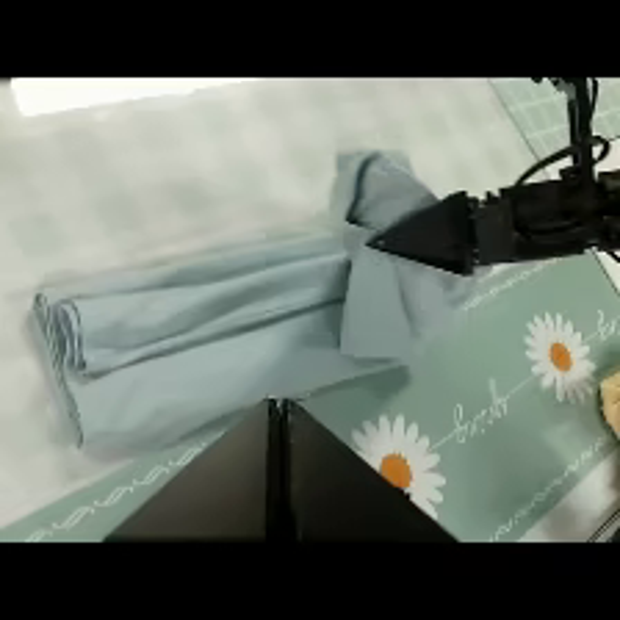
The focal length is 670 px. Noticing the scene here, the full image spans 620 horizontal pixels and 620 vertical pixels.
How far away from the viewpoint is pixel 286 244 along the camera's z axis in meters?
0.69

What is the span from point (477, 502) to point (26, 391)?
45.9 cm

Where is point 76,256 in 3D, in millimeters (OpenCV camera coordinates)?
(-188, -57, 586)

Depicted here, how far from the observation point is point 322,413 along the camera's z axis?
0.65 metres

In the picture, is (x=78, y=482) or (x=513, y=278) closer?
(x=78, y=482)

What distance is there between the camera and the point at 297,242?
0.70 metres

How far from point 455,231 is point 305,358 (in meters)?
0.20

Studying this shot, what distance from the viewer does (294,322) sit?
0.67 metres

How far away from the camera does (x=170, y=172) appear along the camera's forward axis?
66.1 cm

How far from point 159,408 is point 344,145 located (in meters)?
0.39

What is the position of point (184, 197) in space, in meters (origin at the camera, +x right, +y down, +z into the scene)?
(-0.104, -0.122, 0.658)

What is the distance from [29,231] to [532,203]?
420 millimetres

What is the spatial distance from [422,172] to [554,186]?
0.32m

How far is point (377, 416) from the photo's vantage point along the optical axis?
0.67m

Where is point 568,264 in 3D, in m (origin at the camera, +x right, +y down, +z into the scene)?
(0.379, -0.077, 0.899)

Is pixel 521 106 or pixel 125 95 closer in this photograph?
pixel 125 95

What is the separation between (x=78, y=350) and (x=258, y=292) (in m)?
0.19

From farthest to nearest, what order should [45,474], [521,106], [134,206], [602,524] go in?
[521,106] → [602,524] → [134,206] → [45,474]

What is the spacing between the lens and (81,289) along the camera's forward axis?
1.894 feet

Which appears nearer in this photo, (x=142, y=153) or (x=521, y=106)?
(x=142, y=153)

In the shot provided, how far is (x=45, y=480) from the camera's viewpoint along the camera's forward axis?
0.51 metres

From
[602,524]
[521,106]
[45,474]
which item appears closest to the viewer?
[45,474]

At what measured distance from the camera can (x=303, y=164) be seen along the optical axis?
0.74m
